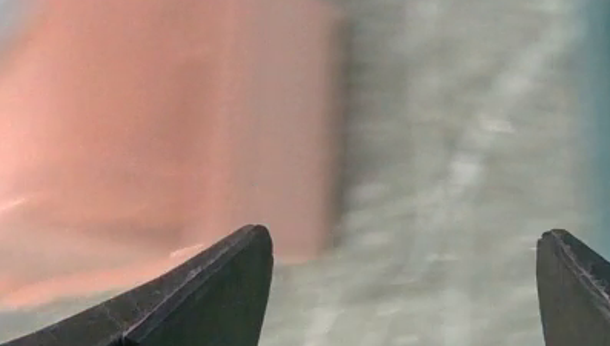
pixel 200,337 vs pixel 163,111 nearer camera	pixel 200,337
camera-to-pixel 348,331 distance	0.436 meters
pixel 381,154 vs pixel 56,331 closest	pixel 56,331
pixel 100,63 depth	0.338 meters
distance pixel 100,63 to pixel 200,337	0.254 meters
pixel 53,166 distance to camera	0.324 meters
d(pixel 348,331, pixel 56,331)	0.354 meters
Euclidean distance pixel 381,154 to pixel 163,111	0.152 meters
